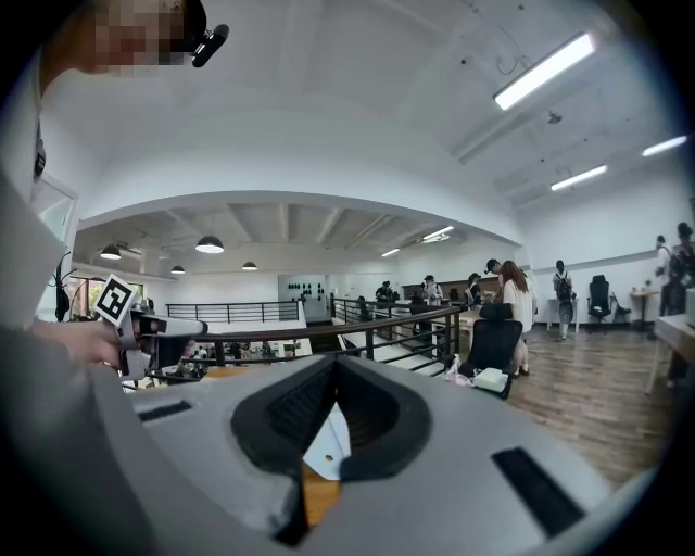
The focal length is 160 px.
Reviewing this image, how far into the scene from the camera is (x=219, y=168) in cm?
109.9

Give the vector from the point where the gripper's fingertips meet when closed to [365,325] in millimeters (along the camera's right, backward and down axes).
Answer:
(248, -1315, 372)

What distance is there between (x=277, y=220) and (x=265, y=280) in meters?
2.519

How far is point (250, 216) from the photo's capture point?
14.179 feet

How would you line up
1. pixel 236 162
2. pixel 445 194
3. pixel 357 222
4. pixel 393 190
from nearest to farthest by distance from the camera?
1. pixel 236 162
2. pixel 393 190
3. pixel 445 194
4. pixel 357 222

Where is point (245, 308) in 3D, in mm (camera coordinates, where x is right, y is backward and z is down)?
(-3650, -5957, 1241)

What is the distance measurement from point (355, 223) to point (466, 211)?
3538 mm

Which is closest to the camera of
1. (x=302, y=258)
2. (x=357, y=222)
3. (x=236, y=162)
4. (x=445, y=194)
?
(x=236, y=162)

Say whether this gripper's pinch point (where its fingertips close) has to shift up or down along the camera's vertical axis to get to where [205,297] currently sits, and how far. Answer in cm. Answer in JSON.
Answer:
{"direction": "down", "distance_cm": 71.4}

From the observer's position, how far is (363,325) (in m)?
1.419

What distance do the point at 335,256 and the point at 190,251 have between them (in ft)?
19.263

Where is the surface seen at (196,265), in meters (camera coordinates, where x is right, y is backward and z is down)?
(-5.538, -5.220, -0.474)

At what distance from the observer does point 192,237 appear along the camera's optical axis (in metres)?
4.615

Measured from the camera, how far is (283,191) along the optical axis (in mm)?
1252

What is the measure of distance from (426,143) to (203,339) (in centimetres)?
361.6

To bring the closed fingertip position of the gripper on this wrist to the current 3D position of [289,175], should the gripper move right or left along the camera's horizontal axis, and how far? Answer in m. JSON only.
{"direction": "left", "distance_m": 0.423}

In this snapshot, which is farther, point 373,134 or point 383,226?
point 383,226

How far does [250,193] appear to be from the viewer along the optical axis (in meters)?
1.203

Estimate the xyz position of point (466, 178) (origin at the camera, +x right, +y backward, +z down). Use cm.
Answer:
(224.6, -219.2, -173.9)

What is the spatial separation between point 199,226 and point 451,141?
6.582m

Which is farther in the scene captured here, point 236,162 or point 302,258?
point 302,258

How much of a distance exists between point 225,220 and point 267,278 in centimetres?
272.4

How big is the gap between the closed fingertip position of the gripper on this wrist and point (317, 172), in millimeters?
1636

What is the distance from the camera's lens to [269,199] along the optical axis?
52.24 inches

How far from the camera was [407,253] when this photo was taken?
6.641 metres

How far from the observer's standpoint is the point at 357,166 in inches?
59.21

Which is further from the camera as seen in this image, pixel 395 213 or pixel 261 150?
pixel 395 213
